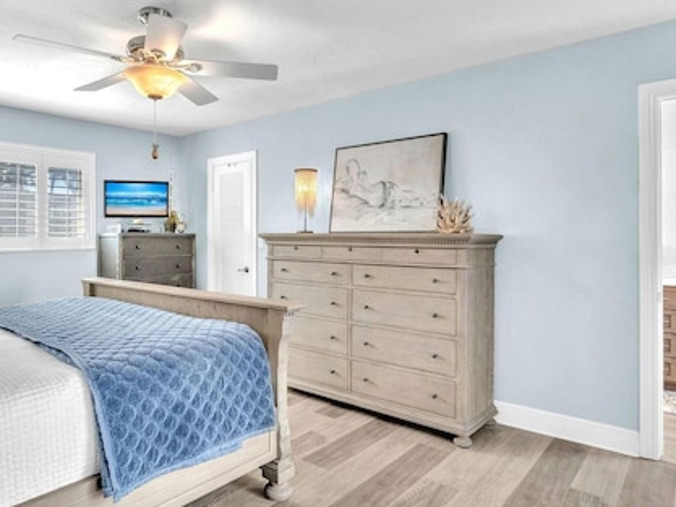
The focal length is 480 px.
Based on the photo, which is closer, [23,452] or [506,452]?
[23,452]

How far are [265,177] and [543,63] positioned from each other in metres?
2.68

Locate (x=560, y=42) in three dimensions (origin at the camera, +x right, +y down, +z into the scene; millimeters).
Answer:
(1381, -1325, 3165)

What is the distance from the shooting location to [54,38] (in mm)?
2792

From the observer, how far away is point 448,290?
3.12 meters

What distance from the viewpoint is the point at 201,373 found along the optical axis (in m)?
1.99

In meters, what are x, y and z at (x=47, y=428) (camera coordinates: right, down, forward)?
(-0.99, 0.60, 1.57)

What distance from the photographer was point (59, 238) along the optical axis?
4.71 metres

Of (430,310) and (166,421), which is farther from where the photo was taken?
(430,310)

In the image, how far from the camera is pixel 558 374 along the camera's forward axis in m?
3.26

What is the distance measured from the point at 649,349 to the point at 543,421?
793mm

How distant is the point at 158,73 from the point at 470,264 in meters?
2.14

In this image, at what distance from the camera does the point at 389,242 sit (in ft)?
11.0

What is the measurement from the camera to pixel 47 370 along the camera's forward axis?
1.74 metres

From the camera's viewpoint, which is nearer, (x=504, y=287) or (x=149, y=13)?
(x=149, y=13)

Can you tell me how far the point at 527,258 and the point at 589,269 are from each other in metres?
0.37

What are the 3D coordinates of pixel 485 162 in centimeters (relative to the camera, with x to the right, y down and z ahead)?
(103, -65, 354)

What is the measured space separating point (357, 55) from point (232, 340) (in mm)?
2143

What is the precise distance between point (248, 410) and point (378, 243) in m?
1.60

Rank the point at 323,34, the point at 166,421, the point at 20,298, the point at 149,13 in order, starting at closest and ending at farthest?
1. the point at 166,421
2. the point at 149,13
3. the point at 323,34
4. the point at 20,298

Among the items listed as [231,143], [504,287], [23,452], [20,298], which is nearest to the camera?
[23,452]

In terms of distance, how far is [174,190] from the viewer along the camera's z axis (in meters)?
5.70

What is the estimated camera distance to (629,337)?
3028 mm
